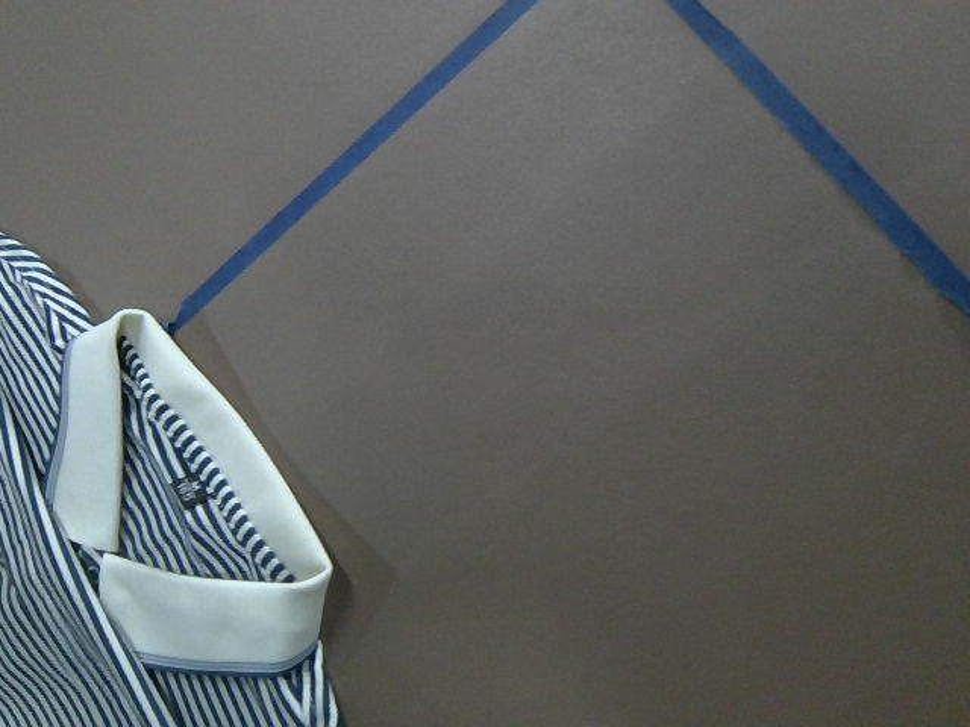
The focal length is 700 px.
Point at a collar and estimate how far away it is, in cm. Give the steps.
Location: (184, 621)
Edge pixels: (73, 340), (269, 671)
Size in the image = sqrt((269 - 73)^2 + (671 - 340)^2) = 385 px
Real size ≈ 18.1 cm
Distance from the camera = focal length * real size / size in the image = 700 * 18.1 / 385 = 32.9 cm
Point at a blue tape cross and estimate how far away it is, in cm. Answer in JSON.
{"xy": [901, 227], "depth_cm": 24.1}
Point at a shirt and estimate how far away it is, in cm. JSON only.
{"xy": [167, 568], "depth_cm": 33.3}
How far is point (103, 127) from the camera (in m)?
0.360
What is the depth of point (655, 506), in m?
0.260
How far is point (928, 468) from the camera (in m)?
0.233
